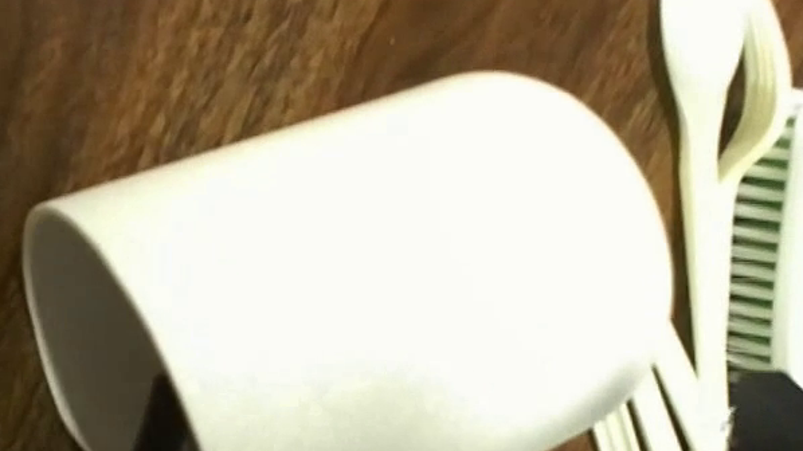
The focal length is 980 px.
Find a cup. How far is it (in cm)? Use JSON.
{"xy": [383, 277], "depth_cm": 15.1}
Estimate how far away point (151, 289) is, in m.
0.137
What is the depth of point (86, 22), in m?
0.196
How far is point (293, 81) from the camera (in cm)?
22.3
